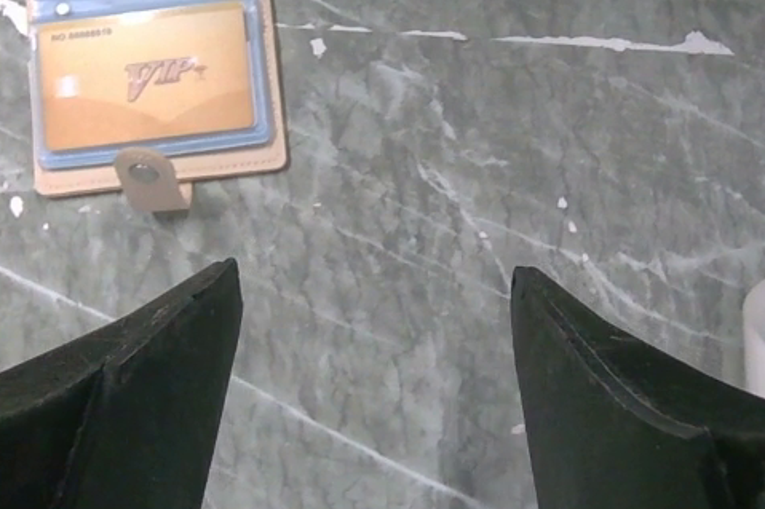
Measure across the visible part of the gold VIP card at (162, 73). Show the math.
Actual span: about 8.6 cm
Endpoints: (41, 88), (249, 64)
Span in pixels = sqrt((249 - 41)^2 + (88 - 64)^2) = 209 px
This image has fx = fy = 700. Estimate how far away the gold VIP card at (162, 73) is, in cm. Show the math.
Depth = focal length * actual span / span in pixels = 700 * 8.6 / 209 = 28.8 cm
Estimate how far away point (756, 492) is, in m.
0.048
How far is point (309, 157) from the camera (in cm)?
29.0
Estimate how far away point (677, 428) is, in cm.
6.5
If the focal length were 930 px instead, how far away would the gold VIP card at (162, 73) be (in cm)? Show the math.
Depth = focal length * actual span / span in pixels = 930 * 8.6 / 209 = 38.3 cm
